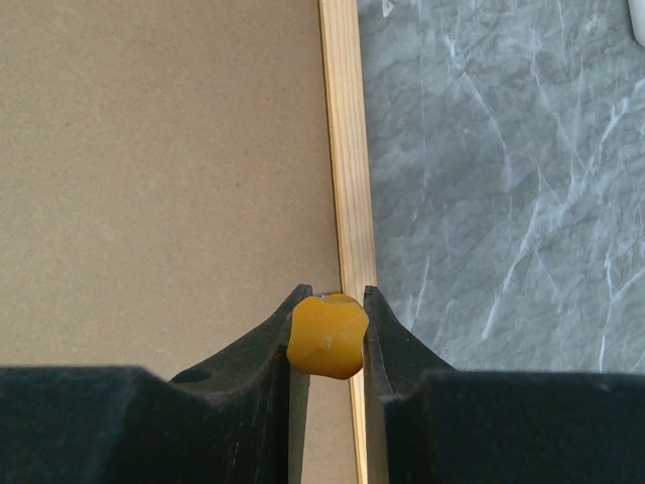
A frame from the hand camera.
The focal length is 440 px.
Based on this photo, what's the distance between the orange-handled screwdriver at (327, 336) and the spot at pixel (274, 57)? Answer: I'd say 6 inches.
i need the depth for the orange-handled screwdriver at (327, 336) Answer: It's 4 inches away.
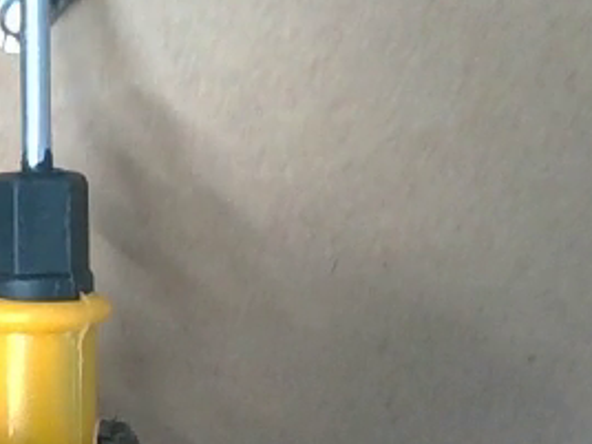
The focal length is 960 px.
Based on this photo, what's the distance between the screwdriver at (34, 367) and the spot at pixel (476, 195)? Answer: I'd say 3 inches.
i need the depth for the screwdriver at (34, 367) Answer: It's 5 inches away.
